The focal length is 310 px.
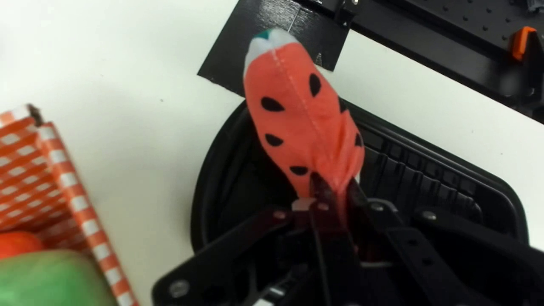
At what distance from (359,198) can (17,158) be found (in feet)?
0.519

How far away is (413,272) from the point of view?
8.5 centimetres

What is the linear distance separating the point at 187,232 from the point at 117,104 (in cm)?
10.8

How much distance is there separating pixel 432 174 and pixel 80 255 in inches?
10.00

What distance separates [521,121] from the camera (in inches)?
11.89

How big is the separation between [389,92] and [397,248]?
0.700ft

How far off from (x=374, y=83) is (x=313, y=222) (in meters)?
0.202

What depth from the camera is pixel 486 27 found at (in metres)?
0.346

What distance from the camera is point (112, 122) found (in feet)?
0.752

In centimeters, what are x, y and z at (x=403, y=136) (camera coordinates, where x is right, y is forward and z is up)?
(9.9, 23.9, 1.4)

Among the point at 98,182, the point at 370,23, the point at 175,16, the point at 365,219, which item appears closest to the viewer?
the point at 365,219

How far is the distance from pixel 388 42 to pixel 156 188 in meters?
0.271

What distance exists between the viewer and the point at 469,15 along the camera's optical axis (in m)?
0.346

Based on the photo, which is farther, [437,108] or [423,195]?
[437,108]

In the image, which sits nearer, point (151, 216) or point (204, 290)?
point (204, 290)

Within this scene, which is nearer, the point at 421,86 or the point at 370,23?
the point at 421,86

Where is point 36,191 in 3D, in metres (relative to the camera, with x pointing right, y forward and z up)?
(-0.128, 0.169, -0.020)

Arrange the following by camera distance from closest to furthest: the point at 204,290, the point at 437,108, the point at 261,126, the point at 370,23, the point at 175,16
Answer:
the point at 204,290 → the point at 261,126 → the point at 175,16 → the point at 437,108 → the point at 370,23

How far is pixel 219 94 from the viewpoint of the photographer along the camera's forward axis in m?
0.249

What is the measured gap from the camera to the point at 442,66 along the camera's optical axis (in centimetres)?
33.7

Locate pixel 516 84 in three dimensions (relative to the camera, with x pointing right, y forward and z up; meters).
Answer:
(0.263, 0.338, 0.075)

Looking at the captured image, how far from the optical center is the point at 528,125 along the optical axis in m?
0.303

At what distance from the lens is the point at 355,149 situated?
0.164m
